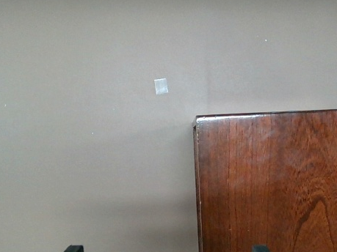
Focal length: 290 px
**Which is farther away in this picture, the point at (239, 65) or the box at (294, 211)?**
the point at (239, 65)

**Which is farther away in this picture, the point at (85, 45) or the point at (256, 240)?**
the point at (85, 45)

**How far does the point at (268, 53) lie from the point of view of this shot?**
57.1 centimetres

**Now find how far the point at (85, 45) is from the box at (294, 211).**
48.7 centimetres

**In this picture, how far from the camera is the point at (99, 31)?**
58.7 centimetres

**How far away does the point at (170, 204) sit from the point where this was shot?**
56.8 centimetres

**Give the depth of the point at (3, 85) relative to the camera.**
59.2 centimetres

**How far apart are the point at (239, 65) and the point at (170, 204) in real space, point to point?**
31.4 centimetres

